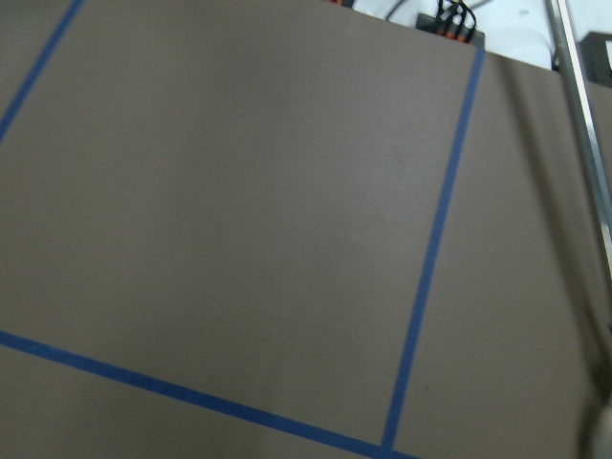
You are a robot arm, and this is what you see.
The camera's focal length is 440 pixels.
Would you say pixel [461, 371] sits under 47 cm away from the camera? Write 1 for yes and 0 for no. 1
